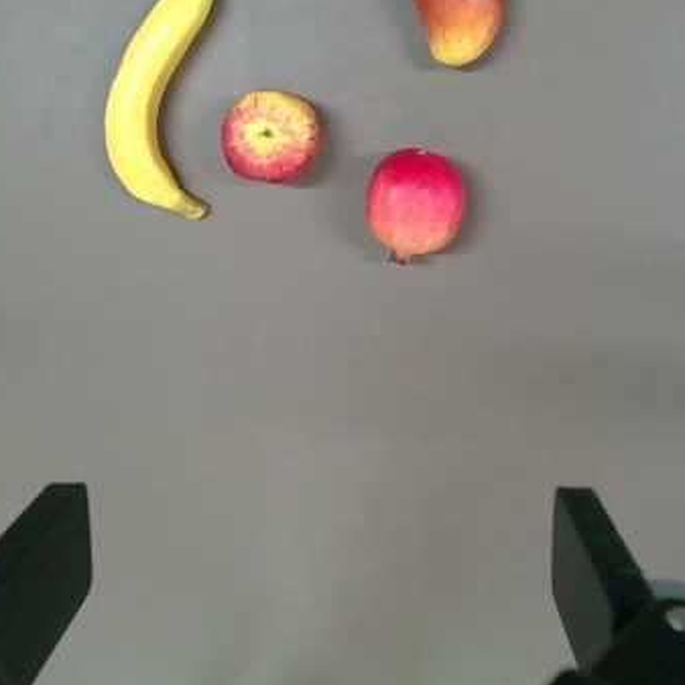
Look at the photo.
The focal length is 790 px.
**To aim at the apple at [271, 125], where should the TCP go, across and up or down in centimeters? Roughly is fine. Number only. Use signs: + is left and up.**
(+6, +10)

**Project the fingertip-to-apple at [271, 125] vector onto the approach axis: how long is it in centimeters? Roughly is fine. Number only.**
42

